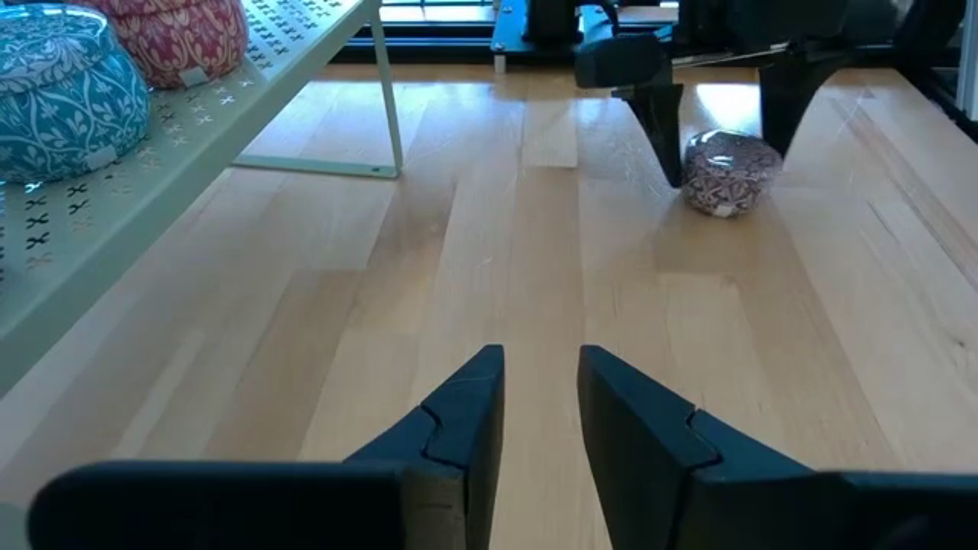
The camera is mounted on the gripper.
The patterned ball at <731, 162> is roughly 5 centimeters across.
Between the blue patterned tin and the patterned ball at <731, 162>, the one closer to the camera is the blue patterned tin.
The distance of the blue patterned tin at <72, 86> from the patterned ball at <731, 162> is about 33 centimeters.
